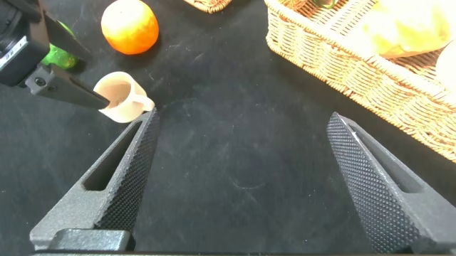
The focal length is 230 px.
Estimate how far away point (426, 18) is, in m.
0.196
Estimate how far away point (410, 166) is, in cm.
22.0
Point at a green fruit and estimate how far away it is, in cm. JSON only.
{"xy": [60, 57], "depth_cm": 32.0}
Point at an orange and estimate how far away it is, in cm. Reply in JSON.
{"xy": [129, 20], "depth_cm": 29.6}
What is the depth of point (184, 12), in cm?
35.1
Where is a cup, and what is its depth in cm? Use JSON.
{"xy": [117, 87], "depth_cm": 28.6}
